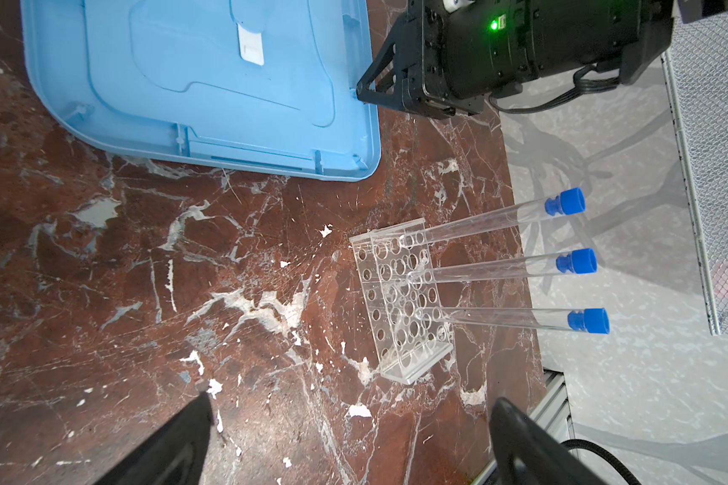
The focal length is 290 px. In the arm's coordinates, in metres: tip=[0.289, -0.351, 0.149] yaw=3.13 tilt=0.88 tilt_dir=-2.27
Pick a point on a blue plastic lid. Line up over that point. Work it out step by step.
Blue plastic lid: at (589, 319)
Spot straight below the gripper: (227, 358)
Offset right in the image ≈ 0.190 m
Offset up in the image ≈ 0.023 m
Image right, in the arm's axes = (cos(yaw), sin(yaw)) = (cos(3.13), sin(3.13)) = (-1.000, 0.012)
Image up, in the arm's axes = (-sin(yaw), cos(yaw)) = (-0.012, -1.000)
Move = offset right · image right + offset up · image up = 0.190 · (-1.000, 0.012) + 0.023 · (-0.012, -1.000) = (-0.190, -0.021) m
Goal = tip + move = (0.289, -0.351) + (-0.190, -0.021) = (0.099, -0.372) m
Distance to move = √((-0.190)² + (-0.021)²) = 0.191 m
Already lined up (within 0.02 m)? 0.191 ≥ 0.02, so no
